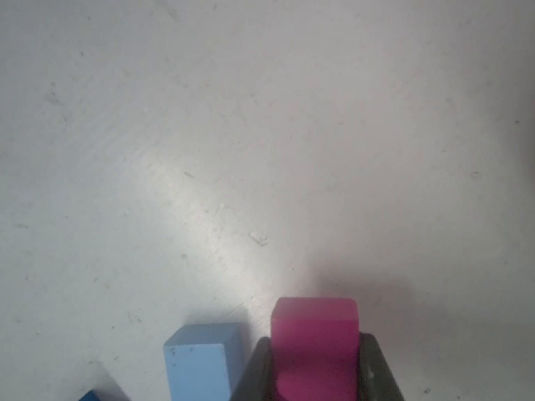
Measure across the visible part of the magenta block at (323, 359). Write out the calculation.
True size ≈ 2.5 cm
Edges: (273, 359), (357, 359)
Size in the image = 357 - 273 = 84 px
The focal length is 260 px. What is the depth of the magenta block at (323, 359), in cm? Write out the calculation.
Distance from the camera = focal length * true size / size in the image = 260 * 2.5 / 84 = 7.7 cm
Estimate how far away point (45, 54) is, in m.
0.113
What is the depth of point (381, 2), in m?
0.097
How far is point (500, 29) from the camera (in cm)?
9.3
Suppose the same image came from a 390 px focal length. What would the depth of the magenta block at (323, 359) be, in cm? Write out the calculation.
Distance from the camera = focal length * true size / size in the image = 390 * 2.5 / 84 = 11.6 cm
